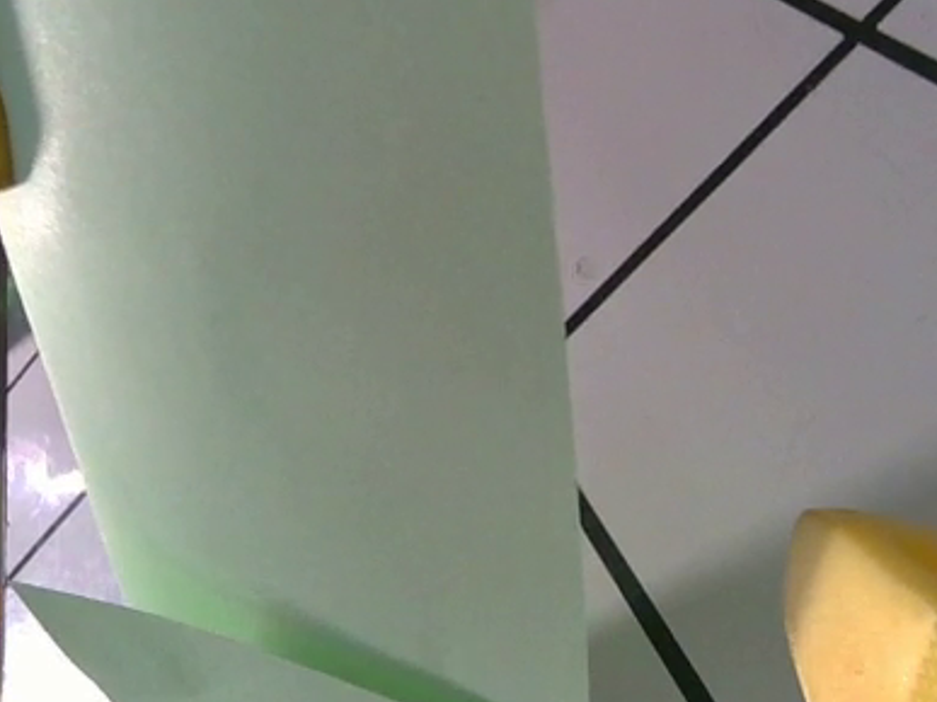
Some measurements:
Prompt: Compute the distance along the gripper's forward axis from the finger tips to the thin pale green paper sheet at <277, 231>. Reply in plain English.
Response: 0.014 meters.

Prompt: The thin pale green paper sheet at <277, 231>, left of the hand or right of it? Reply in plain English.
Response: Easy: left.

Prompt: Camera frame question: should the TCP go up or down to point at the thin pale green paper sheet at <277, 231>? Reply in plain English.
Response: Up, in the image.

